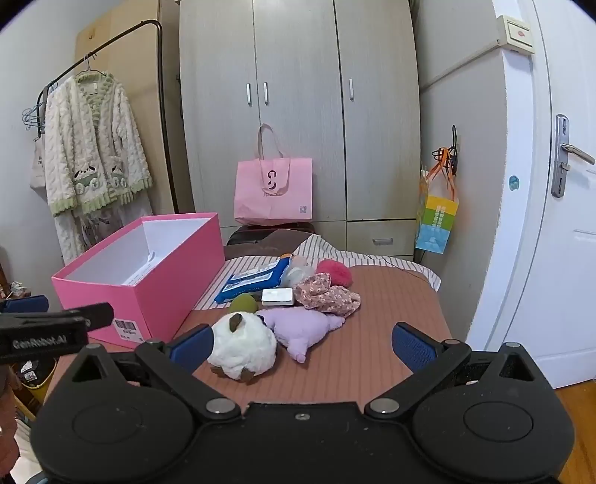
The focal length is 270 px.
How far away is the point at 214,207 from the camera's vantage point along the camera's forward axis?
3.743 ft

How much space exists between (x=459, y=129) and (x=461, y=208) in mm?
244

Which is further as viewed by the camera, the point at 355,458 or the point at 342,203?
the point at 342,203

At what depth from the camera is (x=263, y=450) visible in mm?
43

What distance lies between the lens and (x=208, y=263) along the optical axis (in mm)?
457

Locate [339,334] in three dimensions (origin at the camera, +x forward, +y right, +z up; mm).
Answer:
(321, 44, -87)

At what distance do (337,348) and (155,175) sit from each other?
1.257 m

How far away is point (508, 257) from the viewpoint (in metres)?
0.530

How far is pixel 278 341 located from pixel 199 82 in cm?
115.1

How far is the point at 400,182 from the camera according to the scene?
105.6 cm

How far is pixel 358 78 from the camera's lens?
887 millimetres

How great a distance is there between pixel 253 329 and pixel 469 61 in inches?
31.38

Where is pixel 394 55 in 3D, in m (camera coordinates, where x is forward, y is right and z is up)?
(0.821, 0.356, 0.801)

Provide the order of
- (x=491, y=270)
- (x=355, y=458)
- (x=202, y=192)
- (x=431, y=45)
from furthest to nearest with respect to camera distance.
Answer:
(x=202, y=192) → (x=431, y=45) → (x=491, y=270) → (x=355, y=458)

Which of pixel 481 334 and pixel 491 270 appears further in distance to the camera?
pixel 481 334

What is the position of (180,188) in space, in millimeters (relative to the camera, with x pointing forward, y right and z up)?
(1214, -586, 347)

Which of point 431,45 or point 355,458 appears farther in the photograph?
point 431,45

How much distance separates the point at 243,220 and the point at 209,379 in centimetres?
82.5

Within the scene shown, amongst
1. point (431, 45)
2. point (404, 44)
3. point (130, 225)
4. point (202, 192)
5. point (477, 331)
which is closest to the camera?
point (130, 225)

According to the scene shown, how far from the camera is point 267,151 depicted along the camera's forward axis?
1.041 meters

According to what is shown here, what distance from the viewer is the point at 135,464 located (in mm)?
33

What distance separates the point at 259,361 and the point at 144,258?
0.414 m

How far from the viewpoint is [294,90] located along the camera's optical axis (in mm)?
939
